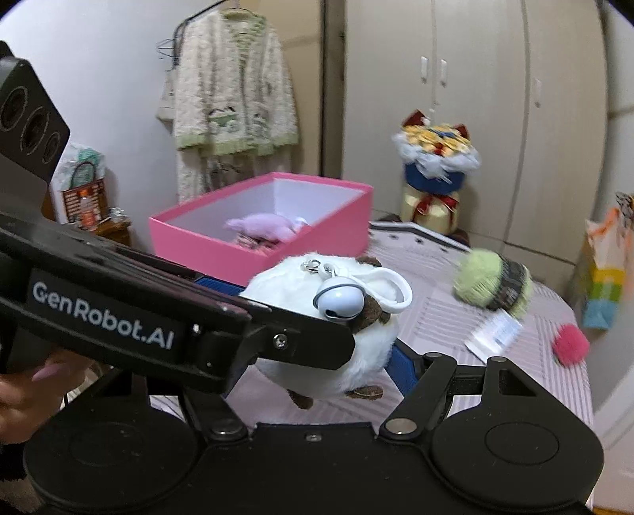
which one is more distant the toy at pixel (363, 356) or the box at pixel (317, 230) the box
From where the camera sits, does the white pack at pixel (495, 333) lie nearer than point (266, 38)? yes
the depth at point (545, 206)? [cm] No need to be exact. about 82 cm
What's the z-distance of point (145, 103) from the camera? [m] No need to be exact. about 1.20 m
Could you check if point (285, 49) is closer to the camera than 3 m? yes
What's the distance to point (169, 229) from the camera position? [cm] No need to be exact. about 32 cm
